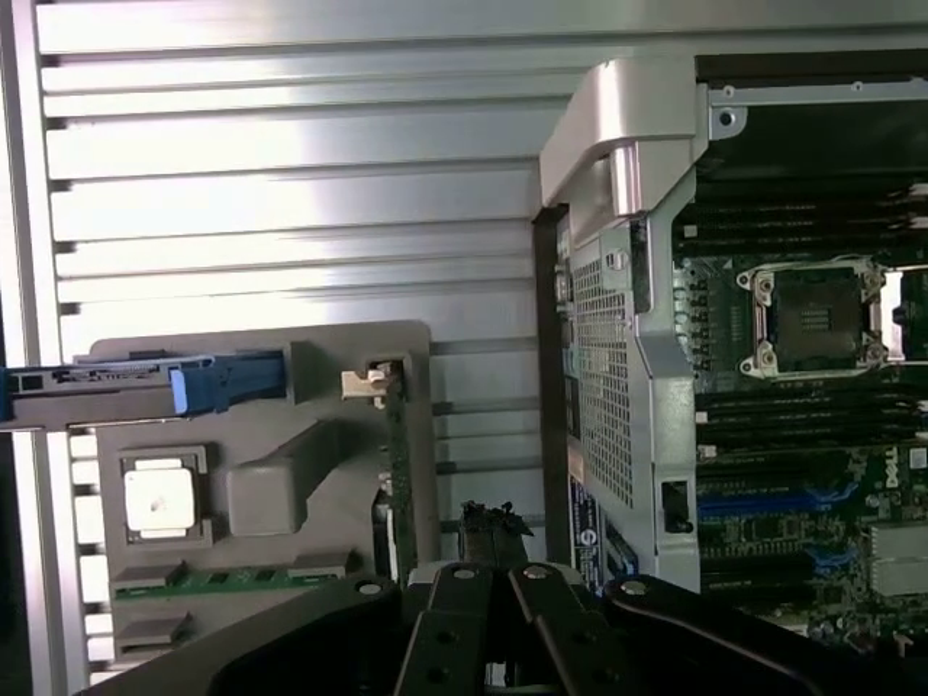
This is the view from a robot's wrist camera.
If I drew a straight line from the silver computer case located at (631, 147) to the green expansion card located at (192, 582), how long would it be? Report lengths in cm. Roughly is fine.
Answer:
35 centimeters
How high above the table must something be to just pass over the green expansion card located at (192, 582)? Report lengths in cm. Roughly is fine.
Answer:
3 centimeters
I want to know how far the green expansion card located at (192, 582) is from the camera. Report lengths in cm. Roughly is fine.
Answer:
35 centimeters
